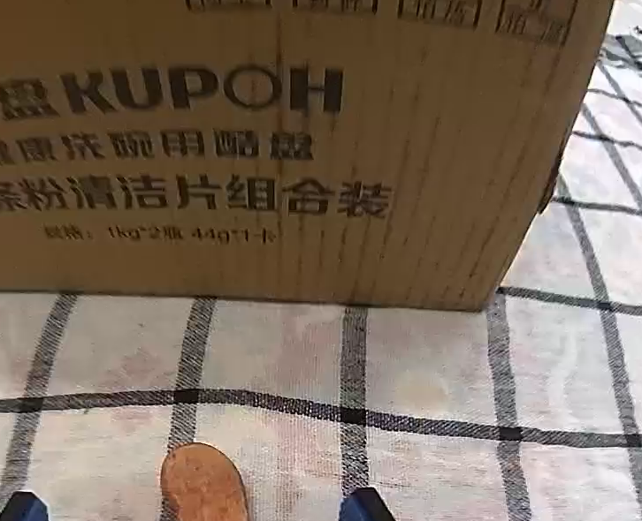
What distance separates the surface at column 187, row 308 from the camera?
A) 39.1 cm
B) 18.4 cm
B
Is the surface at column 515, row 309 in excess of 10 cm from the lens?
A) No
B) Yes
B
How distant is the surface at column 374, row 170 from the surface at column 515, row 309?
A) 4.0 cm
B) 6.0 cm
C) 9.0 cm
C
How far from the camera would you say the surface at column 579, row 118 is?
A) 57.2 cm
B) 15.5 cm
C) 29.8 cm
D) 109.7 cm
C
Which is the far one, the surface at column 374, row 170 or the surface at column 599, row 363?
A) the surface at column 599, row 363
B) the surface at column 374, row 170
A
